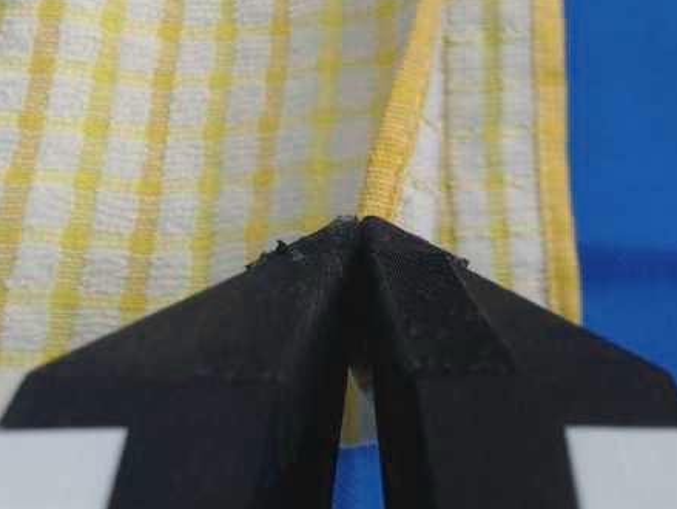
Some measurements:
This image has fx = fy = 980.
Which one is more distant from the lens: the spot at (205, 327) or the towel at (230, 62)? The towel at (230, 62)
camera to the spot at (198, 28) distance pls 0.216 m
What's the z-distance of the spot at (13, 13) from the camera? 0.203 m
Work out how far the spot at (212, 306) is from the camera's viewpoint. 0.114 m
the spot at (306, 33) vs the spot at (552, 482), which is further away The spot at (306, 33)
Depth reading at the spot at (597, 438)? 0.080 m
